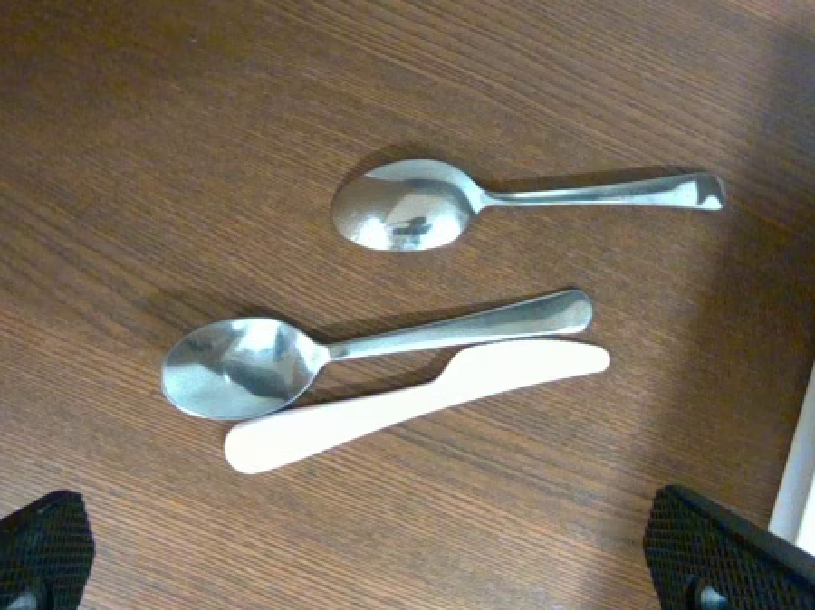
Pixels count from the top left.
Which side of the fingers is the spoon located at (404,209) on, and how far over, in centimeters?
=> Right by 1.4 centimeters.
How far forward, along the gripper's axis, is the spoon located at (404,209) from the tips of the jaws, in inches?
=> 7.4 inches.
